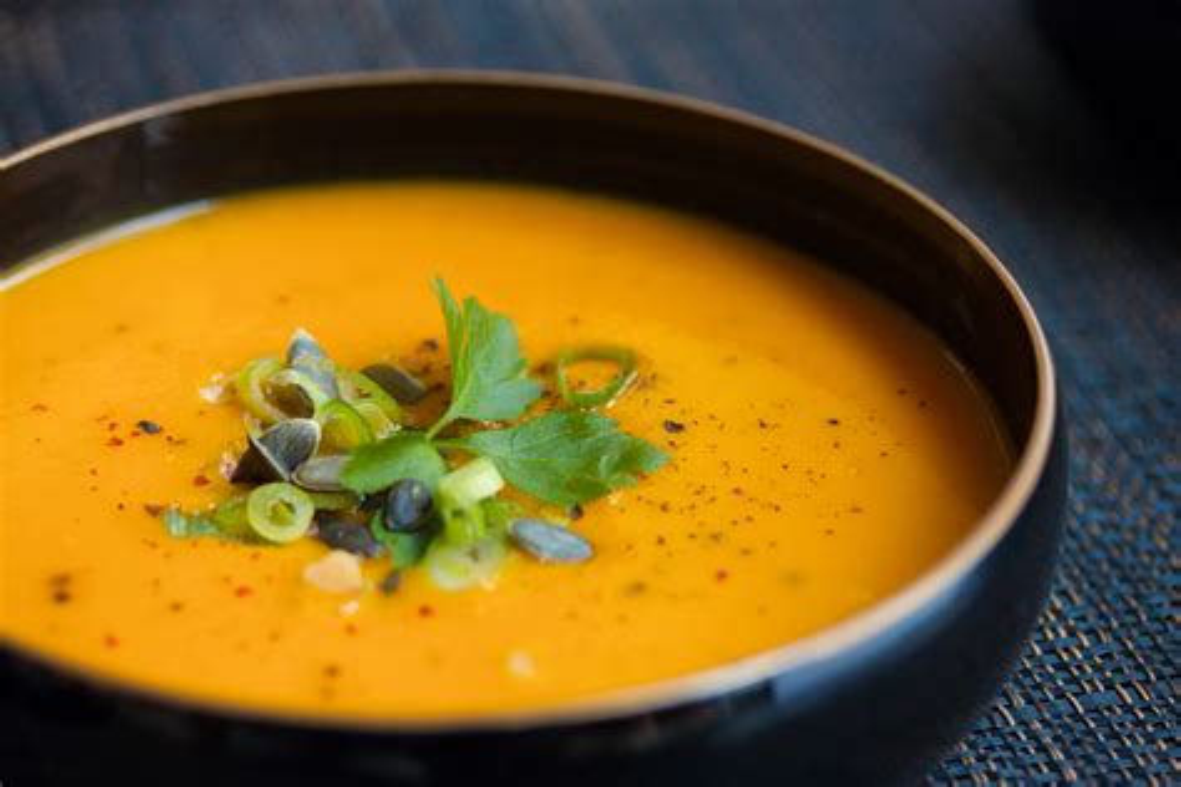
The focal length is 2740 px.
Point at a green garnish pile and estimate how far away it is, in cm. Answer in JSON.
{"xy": [422, 469], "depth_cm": 39.4}
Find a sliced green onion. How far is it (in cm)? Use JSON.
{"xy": [601, 392], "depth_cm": 43.2}
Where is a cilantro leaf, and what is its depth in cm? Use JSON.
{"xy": [564, 457], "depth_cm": 40.2}
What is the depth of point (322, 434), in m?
0.413
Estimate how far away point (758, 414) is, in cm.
43.0
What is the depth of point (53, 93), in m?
0.571
